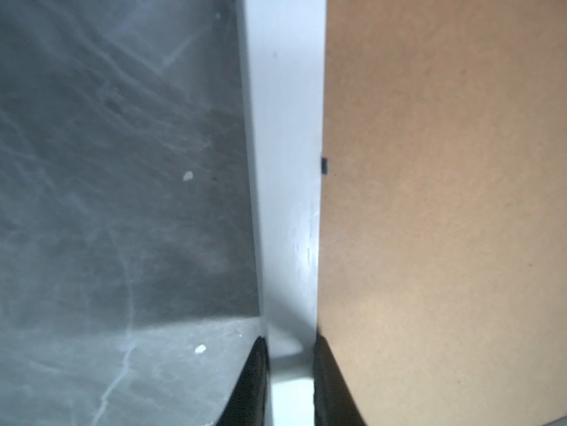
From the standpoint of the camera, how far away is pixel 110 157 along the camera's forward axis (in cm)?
7.5

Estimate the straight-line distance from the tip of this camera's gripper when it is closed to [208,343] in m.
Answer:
0.038

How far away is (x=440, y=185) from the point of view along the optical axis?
0.080 metres

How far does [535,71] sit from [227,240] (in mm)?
113

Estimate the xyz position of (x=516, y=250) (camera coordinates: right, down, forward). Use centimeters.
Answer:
(9.9, 1.5, 9.5)

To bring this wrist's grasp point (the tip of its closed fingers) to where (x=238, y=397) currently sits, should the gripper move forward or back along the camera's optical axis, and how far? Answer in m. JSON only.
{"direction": "back", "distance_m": 0.029}

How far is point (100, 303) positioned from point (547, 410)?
0.287m

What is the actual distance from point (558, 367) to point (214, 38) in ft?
0.836

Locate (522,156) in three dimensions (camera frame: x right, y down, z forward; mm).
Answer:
(84, -19, 80)

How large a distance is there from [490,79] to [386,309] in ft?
0.272

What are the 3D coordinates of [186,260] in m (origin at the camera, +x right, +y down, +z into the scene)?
(-0.036, 0.017, 0.091)

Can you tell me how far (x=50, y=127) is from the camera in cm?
6.9

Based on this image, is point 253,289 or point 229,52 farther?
point 253,289

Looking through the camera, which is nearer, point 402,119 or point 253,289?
point 402,119

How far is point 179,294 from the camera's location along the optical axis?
9.5cm

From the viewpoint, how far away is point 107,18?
0.210 feet

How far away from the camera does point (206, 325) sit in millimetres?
102

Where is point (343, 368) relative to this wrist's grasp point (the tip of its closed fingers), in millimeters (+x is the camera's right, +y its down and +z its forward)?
(24, 14, 12)

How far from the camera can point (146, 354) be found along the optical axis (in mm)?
102

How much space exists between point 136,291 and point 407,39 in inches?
4.63

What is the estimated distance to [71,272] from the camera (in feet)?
0.276

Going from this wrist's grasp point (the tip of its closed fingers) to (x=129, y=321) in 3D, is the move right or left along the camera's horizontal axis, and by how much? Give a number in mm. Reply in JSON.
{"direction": "left", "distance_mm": 63}

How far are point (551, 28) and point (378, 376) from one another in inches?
5.37

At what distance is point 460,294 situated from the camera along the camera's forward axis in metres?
0.100

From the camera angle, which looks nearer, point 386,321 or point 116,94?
point 116,94
